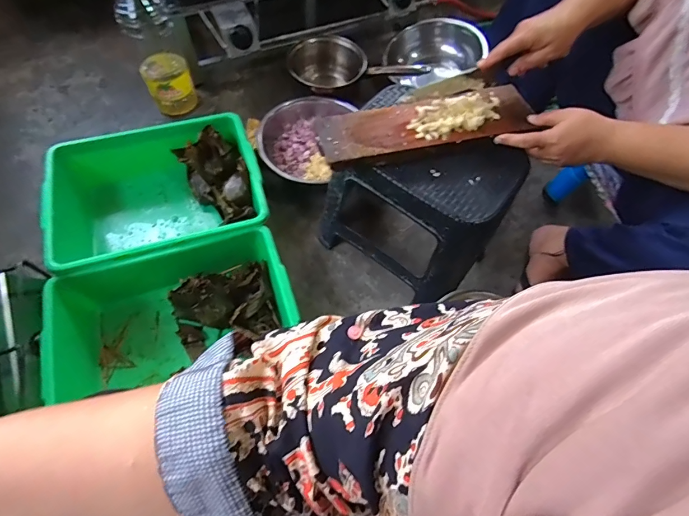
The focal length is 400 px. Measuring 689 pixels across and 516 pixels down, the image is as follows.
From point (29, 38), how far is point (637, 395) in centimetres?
149.8

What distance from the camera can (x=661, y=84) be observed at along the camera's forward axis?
576 millimetres

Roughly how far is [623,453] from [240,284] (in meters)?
0.736

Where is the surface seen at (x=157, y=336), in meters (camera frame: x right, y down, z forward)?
(-0.357, 0.150, 0.761)

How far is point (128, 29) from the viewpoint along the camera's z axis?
82.1 cm

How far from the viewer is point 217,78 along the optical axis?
1.115 meters

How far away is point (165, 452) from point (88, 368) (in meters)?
0.571

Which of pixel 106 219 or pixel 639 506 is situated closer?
pixel 639 506

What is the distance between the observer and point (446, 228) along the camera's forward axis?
0.595m

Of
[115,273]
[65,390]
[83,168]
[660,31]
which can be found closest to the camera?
[660,31]

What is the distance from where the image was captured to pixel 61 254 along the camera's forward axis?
2.330ft

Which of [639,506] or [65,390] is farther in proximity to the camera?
[65,390]

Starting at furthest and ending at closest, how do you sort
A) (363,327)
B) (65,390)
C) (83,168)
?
(83,168), (65,390), (363,327)

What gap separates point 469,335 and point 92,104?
1178mm

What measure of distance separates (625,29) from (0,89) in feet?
4.457

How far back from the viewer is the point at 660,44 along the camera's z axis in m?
0.547

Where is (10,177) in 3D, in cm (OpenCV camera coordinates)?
(-75.6, -18.4, 90.6)

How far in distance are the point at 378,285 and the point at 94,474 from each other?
0.631 metres

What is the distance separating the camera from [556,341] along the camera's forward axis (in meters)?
0.147

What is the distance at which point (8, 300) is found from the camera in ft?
2.182

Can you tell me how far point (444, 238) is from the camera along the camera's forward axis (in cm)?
61.1

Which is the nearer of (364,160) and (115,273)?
(364,160)

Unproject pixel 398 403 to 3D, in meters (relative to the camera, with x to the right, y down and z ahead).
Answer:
(0.026, 0.069, 0.191)
